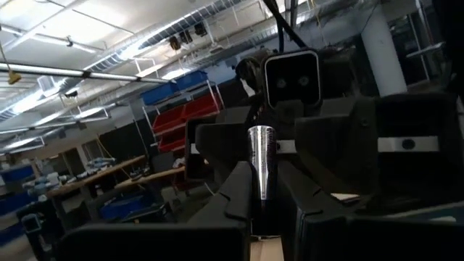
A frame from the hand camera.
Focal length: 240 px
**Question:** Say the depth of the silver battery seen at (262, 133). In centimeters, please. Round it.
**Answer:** 10 cm

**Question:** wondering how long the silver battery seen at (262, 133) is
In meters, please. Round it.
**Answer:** 0.03 m

